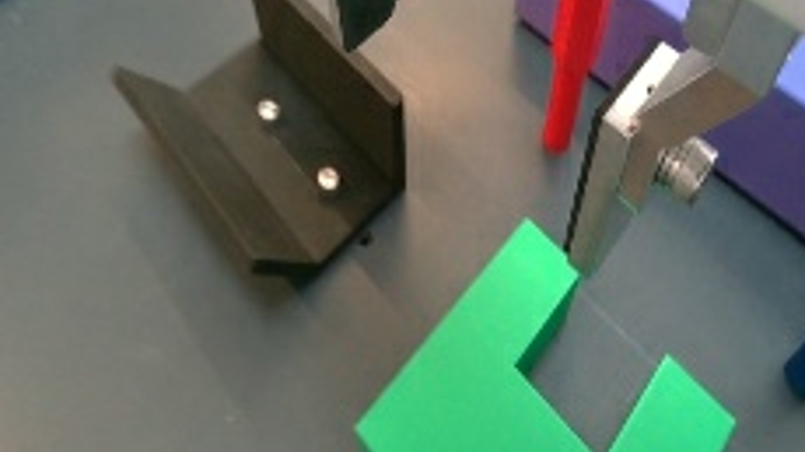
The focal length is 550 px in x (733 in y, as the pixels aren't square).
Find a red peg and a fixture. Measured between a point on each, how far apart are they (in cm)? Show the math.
Red peg: pixel (579, 33), depth ~ 24.3 cm
Fixture: pixel (264, 138), depth ~ 28.8 cm
Difference in the image plane ~ 15.7 cm
Depth difference = 28.8 - 24.3 = 4.5 cm
Straight-line distance = sqrt(difference in the image plane**2 + depth difference**2) = sqrt(15.7**2 + 4.5**2) = 16.3 cm
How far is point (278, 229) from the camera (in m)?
0.25
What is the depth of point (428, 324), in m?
0.25
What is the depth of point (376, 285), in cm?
25.7
